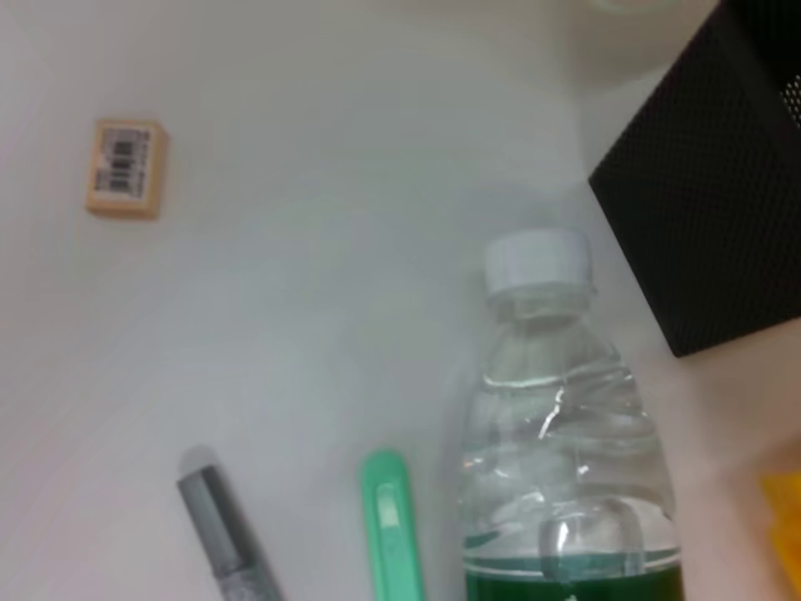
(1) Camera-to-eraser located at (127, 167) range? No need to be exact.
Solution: approximately 0.26 m
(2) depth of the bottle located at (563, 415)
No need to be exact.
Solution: approximately 0.20 m
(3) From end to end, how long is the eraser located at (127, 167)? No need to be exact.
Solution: approximately 0.03 m
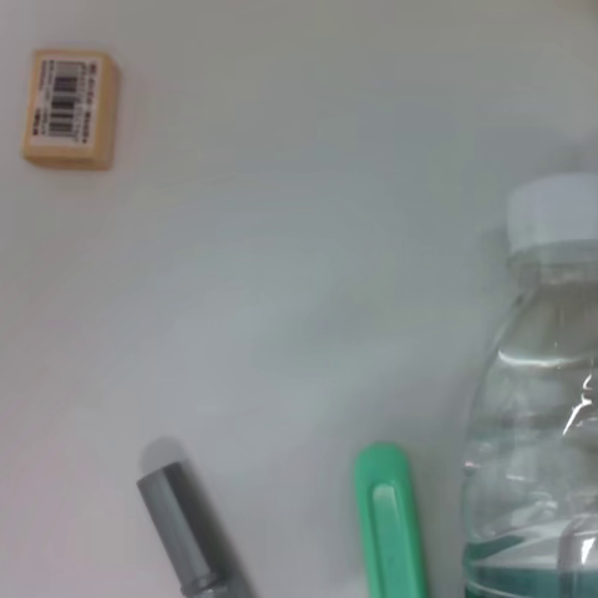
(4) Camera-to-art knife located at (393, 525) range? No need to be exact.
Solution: approximately 0.20 m
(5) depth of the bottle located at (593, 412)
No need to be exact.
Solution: approximately 0.19 m
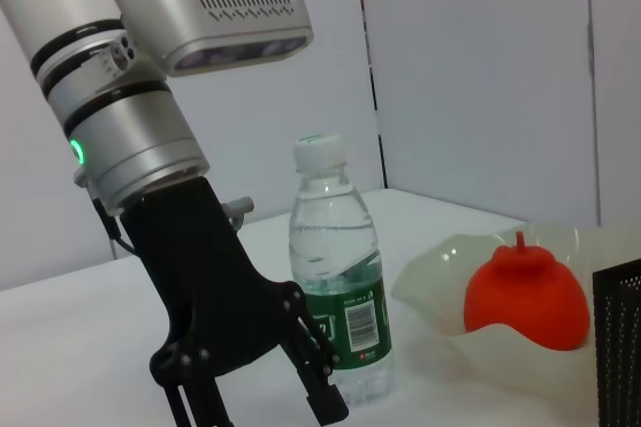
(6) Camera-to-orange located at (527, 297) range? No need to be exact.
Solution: approximately 0.48 m
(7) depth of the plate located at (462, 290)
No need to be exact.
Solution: approximately 0.56 m
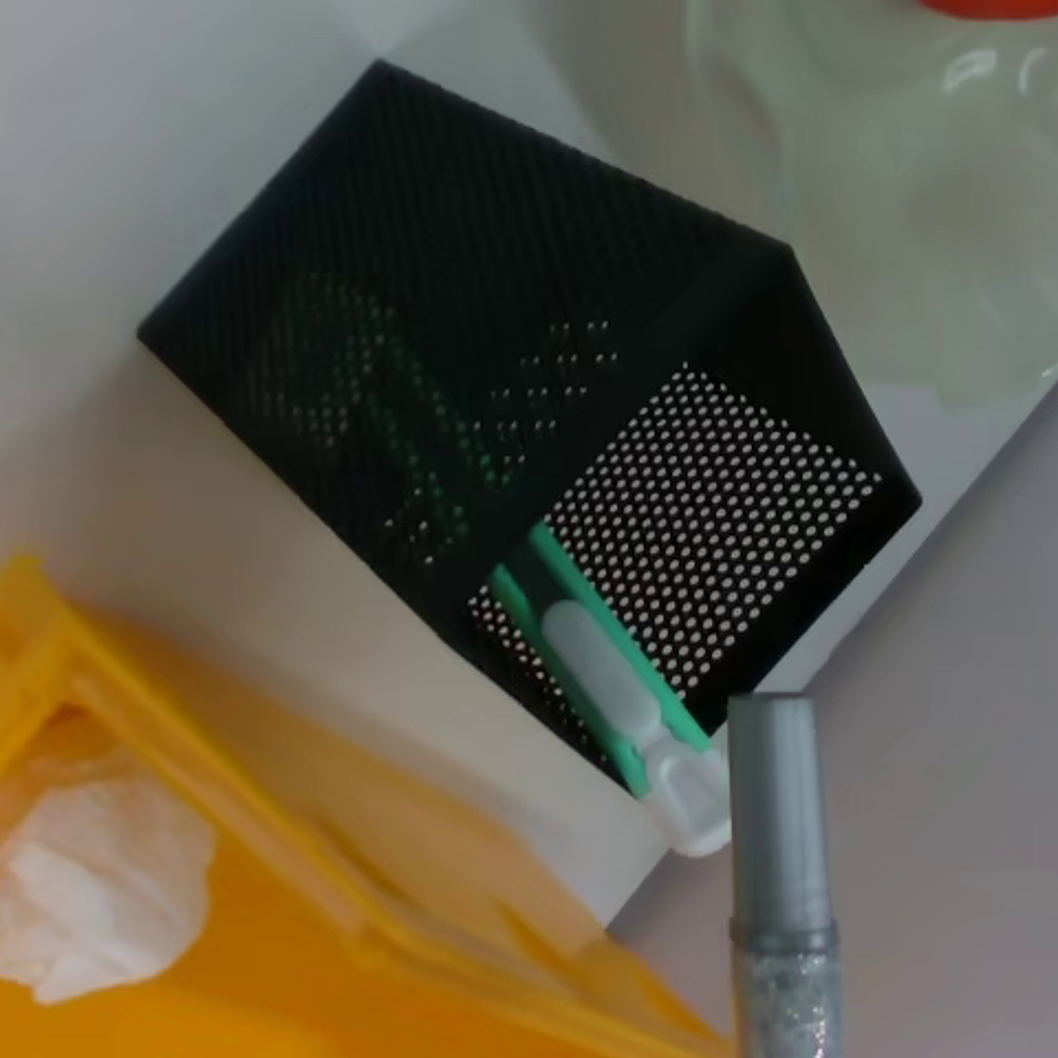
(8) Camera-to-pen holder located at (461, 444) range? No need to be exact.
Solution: approximately 0.19 m
